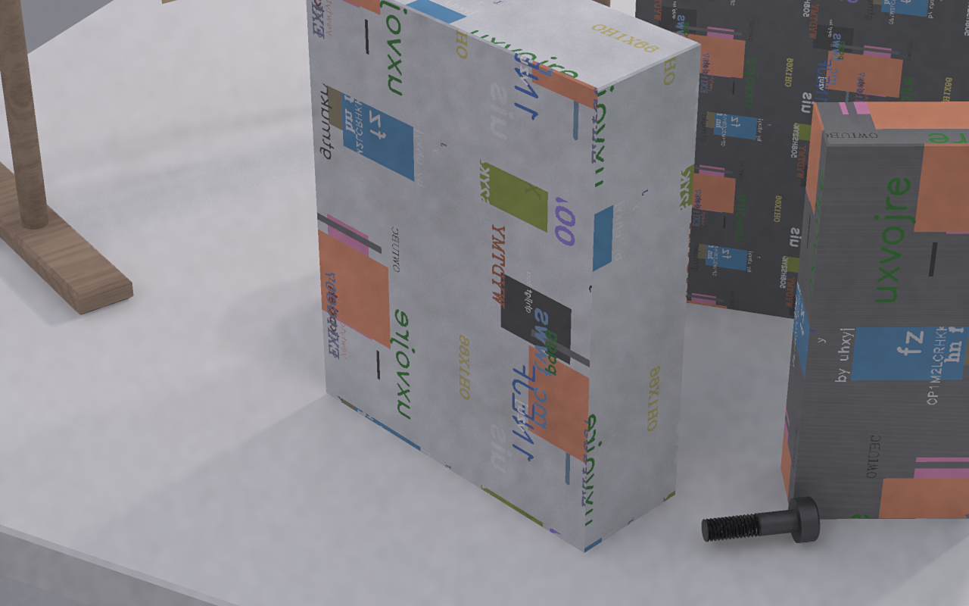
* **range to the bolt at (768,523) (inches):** 34
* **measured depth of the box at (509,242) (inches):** 33
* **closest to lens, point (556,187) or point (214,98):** point (556,187)
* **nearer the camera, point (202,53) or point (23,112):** point (23,112)
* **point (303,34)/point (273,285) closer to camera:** point (273,285)
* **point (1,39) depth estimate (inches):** 40
